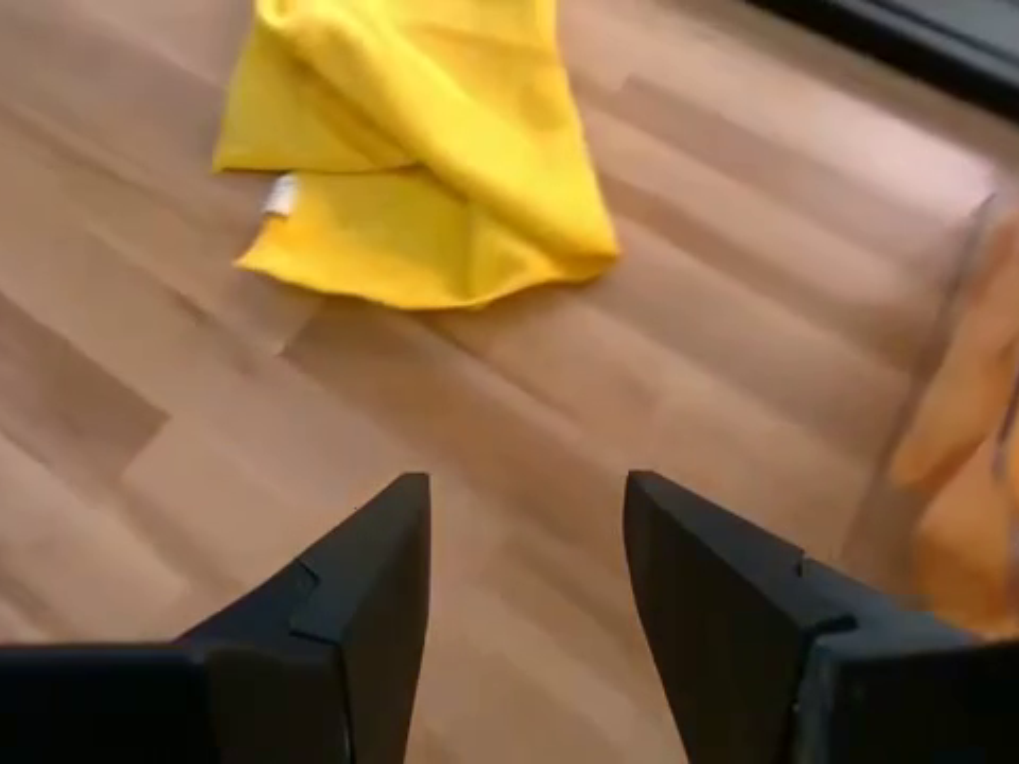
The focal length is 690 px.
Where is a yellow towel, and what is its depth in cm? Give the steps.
Pixel: (400, 96)
Edges: (217, 154), (584, 154)
Size in the image = 584 - 217 = 367 px
Real size ~ 16.5 cm
Distance = focal length * real size / size in the image = 690 * 16.5 / 367 = 31.0 cm
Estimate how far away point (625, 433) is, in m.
0.271
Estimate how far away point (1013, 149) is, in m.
0.309
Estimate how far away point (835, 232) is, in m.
0.298
